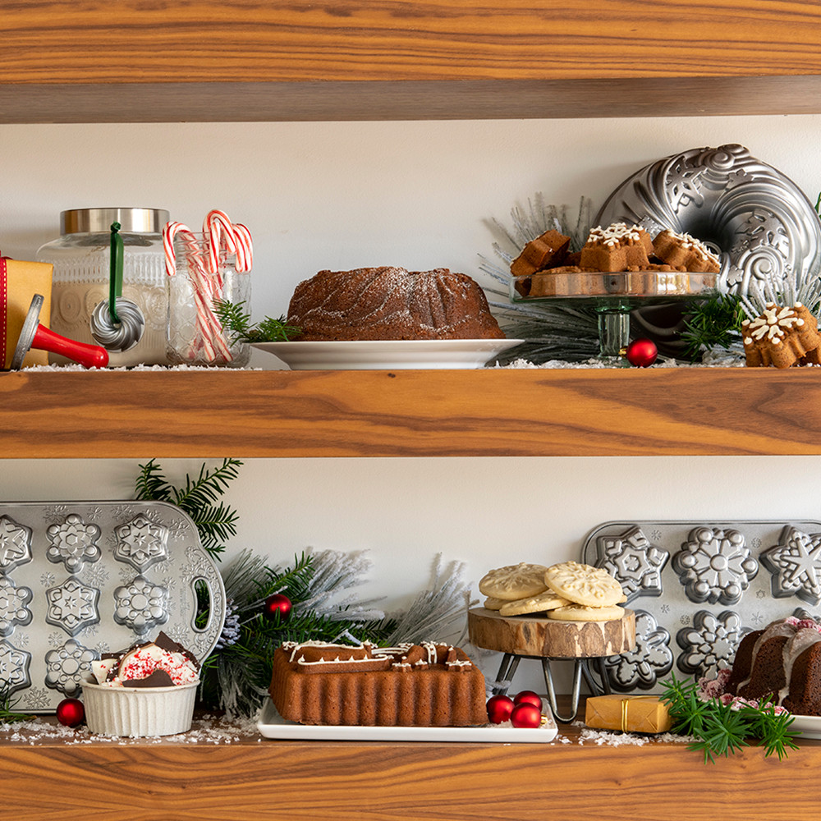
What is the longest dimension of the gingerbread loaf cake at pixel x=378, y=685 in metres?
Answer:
0.24
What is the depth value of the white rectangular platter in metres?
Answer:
1.68
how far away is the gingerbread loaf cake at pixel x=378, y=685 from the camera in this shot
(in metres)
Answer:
1.71
